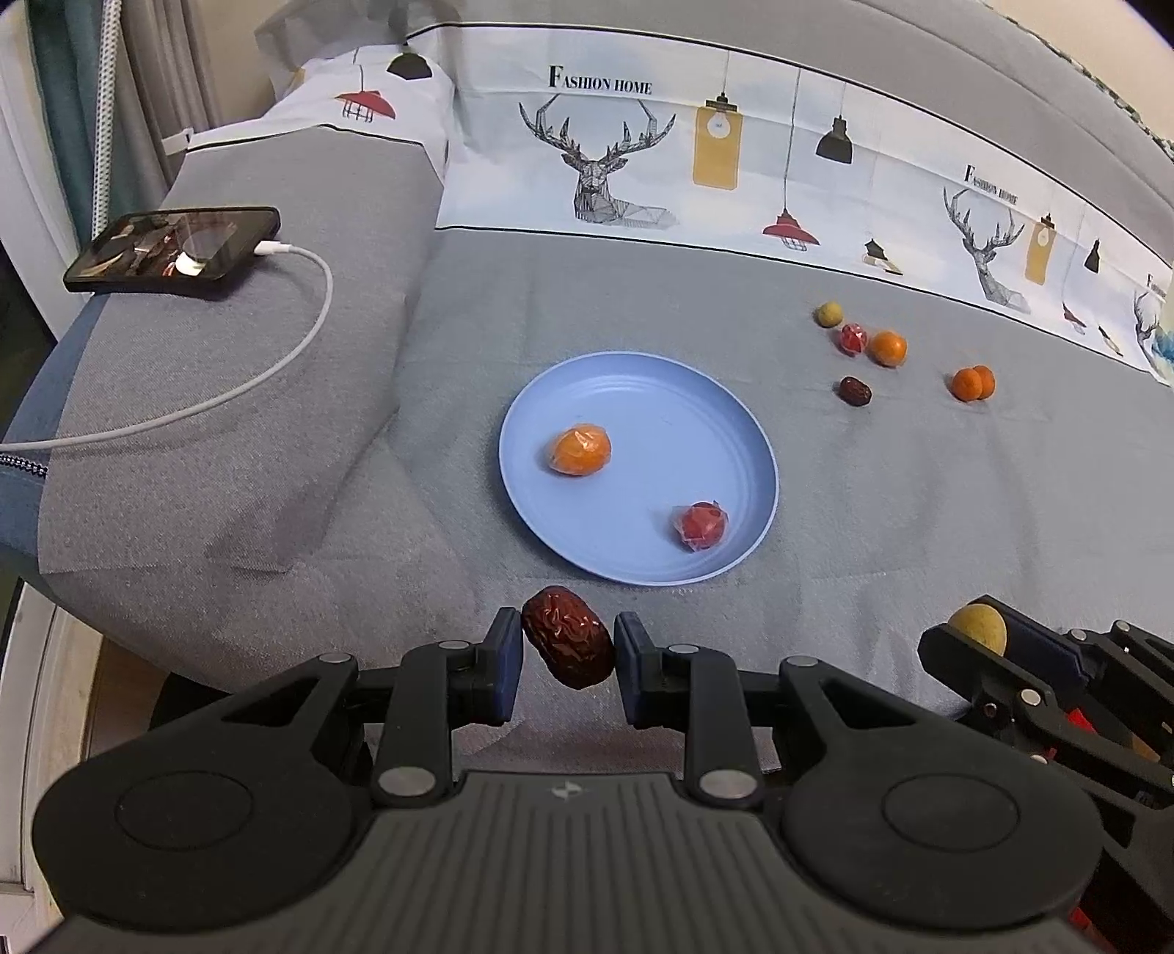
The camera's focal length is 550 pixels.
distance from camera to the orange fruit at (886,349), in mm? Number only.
476
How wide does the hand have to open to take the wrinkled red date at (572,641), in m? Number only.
0.018
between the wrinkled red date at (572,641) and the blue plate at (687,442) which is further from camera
blue plate
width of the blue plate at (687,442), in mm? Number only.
198
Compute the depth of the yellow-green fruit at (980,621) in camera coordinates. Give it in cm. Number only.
14.4
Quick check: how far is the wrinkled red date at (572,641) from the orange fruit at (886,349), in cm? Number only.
50.1
